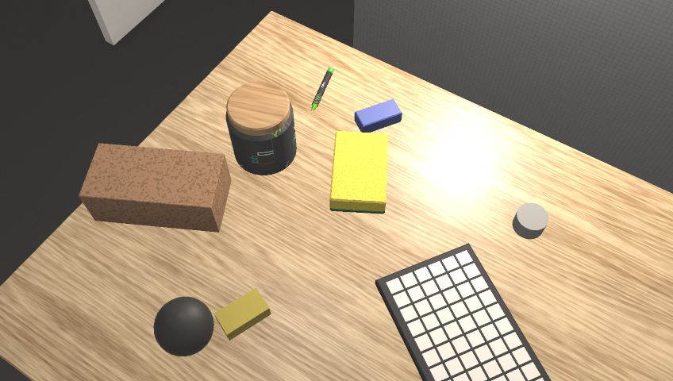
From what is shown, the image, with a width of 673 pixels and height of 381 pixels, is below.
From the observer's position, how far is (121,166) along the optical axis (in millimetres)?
788

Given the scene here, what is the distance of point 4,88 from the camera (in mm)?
2113

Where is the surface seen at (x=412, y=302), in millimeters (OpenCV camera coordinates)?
(90, 134, 743)

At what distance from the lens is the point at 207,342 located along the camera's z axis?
701 mm

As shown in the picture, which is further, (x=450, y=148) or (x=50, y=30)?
(x=50, y=30)

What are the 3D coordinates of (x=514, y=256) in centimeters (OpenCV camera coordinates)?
(22.6, 8.4, 79.0)

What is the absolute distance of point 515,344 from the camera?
2.339 ft

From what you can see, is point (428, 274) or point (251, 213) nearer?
point (428, 274)

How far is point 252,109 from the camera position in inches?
30.85

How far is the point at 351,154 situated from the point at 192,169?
0.209 meters

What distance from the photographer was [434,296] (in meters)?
0.744

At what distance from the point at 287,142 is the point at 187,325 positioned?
26.9cm

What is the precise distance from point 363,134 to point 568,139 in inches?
24.22

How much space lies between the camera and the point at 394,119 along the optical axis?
891 millimetres

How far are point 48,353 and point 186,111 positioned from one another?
378mm

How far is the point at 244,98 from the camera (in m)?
0.793

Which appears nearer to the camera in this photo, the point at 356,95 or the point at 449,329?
the point at 449,329
